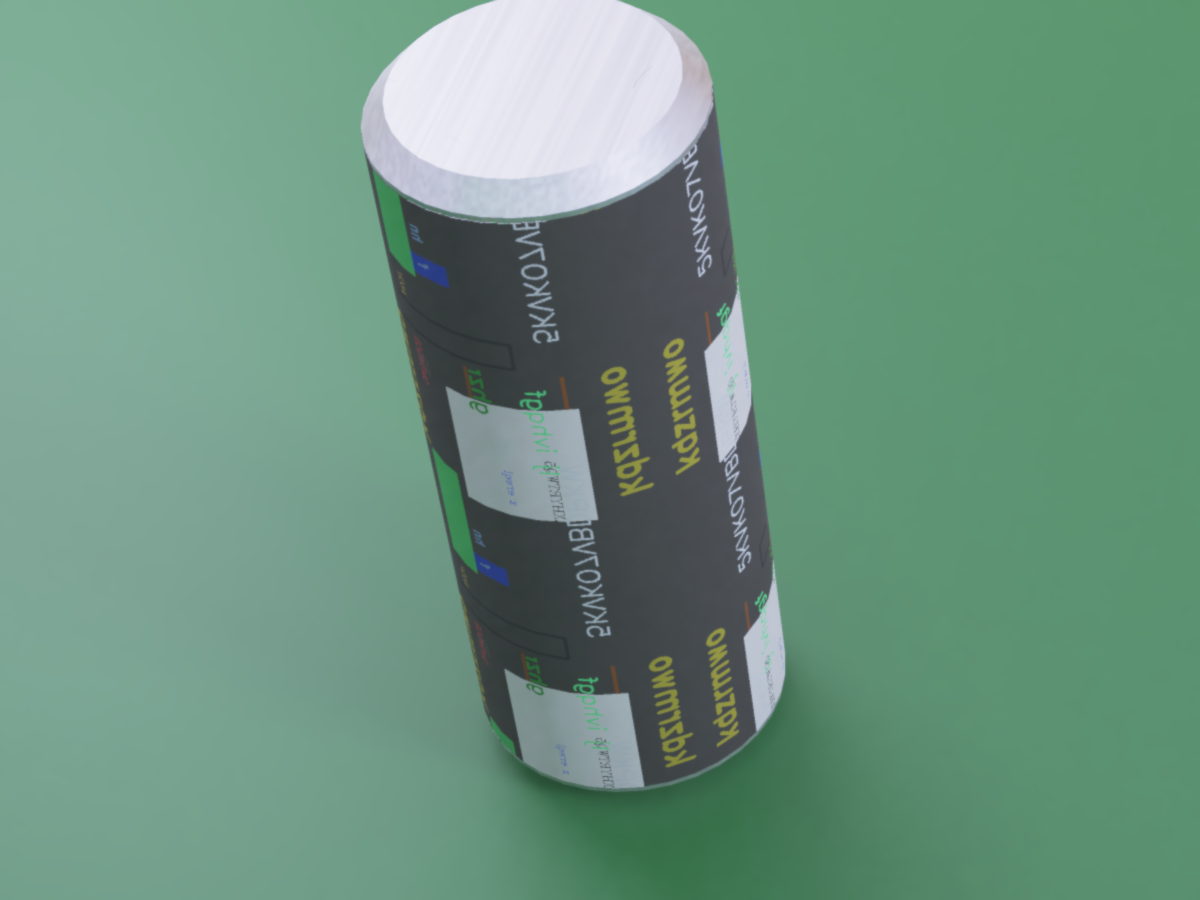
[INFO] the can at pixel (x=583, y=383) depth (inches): 20.7
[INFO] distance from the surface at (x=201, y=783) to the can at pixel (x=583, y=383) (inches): 5.0
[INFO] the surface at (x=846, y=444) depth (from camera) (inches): 25.6
